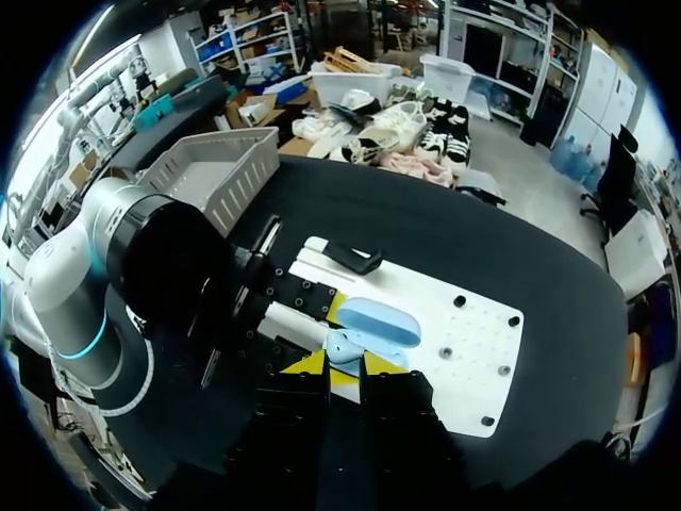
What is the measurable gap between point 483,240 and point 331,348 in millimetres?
275

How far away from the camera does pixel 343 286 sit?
0.252 m

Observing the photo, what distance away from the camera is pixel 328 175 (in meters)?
0.355

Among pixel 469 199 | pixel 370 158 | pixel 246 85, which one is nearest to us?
pixel 469 199

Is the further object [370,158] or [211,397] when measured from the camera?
[370,158]

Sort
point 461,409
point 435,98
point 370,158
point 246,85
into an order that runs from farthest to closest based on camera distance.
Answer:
1. point 246,85
2. point 435,98
3. point 370,158
4. point 461,409

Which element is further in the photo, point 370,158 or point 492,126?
point 492,126

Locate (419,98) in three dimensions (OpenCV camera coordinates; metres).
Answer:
(0.367, -0.834, 0.833)

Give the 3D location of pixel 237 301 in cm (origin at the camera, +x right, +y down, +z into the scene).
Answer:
(-7.0, 2.3, 13.4)

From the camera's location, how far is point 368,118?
2.392 ft

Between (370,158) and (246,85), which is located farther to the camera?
(246,85)

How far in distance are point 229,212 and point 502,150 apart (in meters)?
2.404

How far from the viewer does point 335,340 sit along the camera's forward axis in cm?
11.0

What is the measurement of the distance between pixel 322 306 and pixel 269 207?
0.258 meters

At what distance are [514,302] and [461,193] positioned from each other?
0.632 feet

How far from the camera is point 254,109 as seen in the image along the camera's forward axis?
1.243m

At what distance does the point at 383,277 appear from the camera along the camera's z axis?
25.3 cm

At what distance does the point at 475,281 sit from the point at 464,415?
16.2 cm

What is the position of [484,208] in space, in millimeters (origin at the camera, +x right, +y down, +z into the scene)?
(224, -95, 302)

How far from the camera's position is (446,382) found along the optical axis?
0.194 meters

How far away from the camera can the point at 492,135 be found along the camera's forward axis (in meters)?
1.718

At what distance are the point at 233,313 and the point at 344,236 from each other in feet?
0.628

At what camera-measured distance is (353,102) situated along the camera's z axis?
2.480ft
